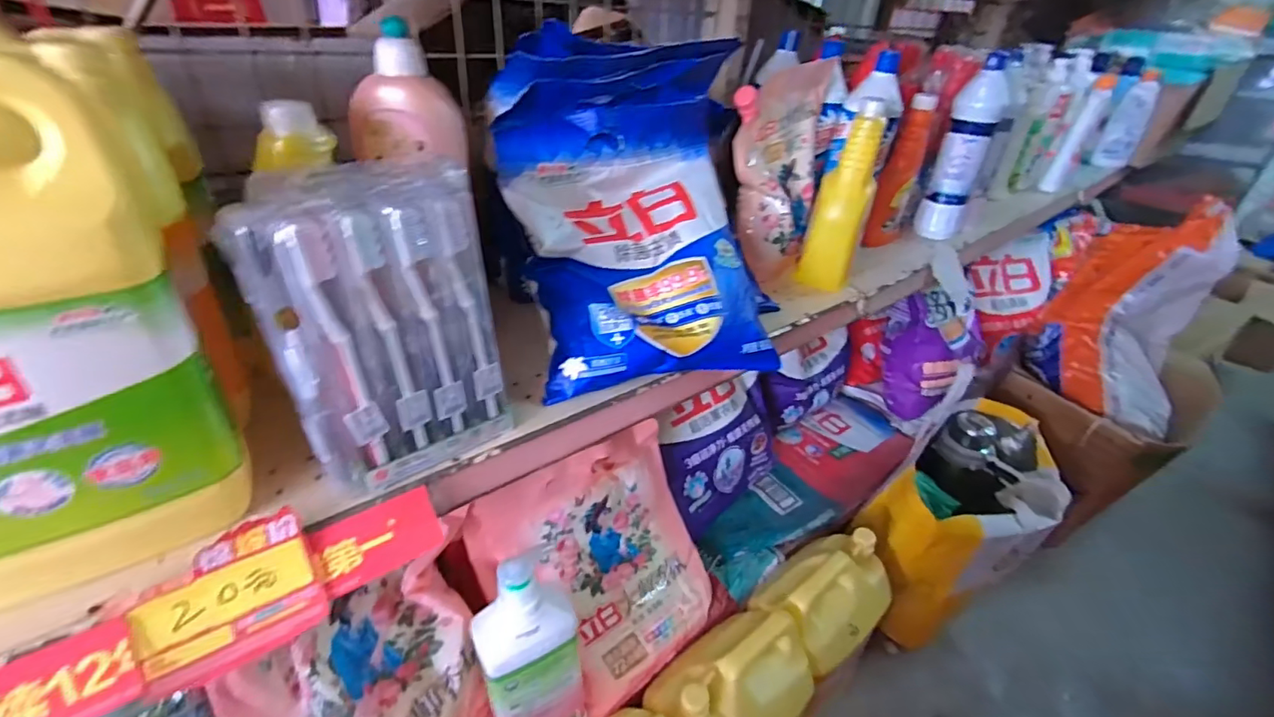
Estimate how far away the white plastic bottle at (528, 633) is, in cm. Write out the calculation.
Endpoints: (530, 550), (544, 716)
Actual span ≈ 16.8 cm
Span in the image = √((544 - 530)² + (716 - 550)²) = 167 px
Focal length ≈ 540 px
Distance = focal length × actual span / span in the image = 540 × 16.8 / 167 = 54.3 cm
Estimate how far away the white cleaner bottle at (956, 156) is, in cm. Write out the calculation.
Endpoints: (1002, 51), (926, 238)
Actual span ≈ 32.4 cm
Span in the image = √((1002 - 926)² + (238 - 51)²) = 202 px
Distance = focal length × actual span / span in the image = 540 × 32.4 / 202 = 86.6 cm
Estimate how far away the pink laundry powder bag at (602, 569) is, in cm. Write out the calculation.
Endpoints: (518, 479), (623, 705)
Actual span ≈ 31.8 cm
Span in the image = √((623 - 518)² + (705 - 479)²) = 249 px
Distance = focal length × actual span / span in the image = 540 × 31.8 / 249 = 69.0 cm
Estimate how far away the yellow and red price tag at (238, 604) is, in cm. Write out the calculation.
Endpoints: (133, 651), (317, 557)
Actual span ≈ 12.5 cm
Span in the image = √((317 - 133)² + (651 - 557)²) = 207 px
Distance = focal length × actual span / span in the image = 540 × 12.5 / 207 = 32.6 cm
